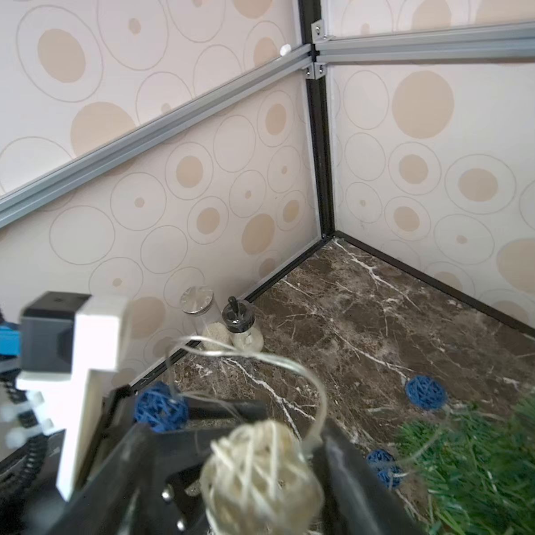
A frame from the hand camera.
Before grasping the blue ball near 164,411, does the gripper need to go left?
yes

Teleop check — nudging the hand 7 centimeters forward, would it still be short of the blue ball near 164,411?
no

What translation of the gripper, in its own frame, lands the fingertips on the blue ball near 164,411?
4.1 centimeters left, 6.0 centimeters down and 5.8 centimeters forward

